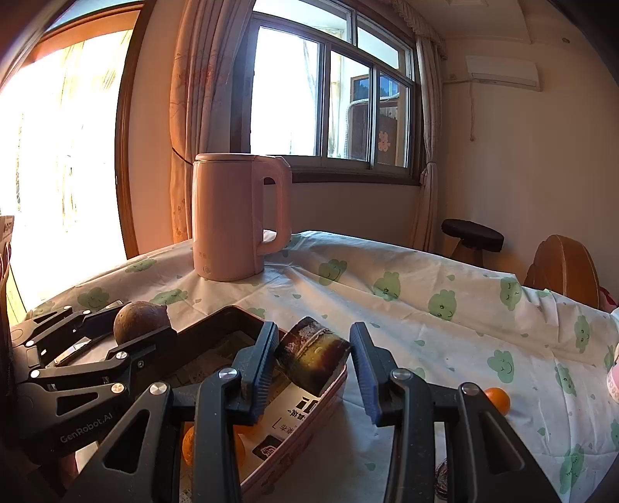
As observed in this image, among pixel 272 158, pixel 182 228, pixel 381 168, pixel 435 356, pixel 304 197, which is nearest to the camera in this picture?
pixel 435 356

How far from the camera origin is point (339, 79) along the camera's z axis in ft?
4.19

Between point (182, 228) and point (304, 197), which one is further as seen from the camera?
point (304, 197)

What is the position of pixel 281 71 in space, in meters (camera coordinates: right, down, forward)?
(-0.178, -1.127, 1.023)

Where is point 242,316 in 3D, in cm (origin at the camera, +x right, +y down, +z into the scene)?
(-7.7, 5.4, 24.9)

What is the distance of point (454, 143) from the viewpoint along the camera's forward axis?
187.7cm

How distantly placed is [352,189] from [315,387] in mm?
1583

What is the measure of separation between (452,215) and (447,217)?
0.06m

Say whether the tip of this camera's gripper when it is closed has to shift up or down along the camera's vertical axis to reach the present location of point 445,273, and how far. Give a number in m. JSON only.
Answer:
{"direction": "up", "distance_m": 0.026}

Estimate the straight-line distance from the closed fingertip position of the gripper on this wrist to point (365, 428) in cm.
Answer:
11.5

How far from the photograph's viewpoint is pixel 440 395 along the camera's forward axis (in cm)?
6.7

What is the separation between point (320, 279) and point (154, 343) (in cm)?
28.7

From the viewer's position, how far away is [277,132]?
118.3 centimetres

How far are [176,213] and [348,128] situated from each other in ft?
4.26

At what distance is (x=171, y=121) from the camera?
69.9 cm

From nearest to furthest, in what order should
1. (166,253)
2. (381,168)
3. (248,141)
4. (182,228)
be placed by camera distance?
(166,253) < (182,228) < (248,141) < (381,168)

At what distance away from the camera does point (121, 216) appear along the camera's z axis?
2.510 ft

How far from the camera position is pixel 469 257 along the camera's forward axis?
5.571 feet

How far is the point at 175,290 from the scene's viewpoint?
1.133 feet

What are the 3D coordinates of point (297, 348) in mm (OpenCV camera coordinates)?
(-6, 36, 101)

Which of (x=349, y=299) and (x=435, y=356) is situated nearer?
(x=435, y=356)

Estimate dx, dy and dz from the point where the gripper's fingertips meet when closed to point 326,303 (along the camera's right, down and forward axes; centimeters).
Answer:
(1.9, 1.6, 20.2)

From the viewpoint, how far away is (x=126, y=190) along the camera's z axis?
0.74m

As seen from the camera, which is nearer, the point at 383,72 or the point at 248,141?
the point at 248,141

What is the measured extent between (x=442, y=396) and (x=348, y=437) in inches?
5.16

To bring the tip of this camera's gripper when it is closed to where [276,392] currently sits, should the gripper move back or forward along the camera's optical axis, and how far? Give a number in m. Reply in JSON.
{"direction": "forward", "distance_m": 0.068}

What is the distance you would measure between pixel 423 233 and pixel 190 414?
2361 millimetres
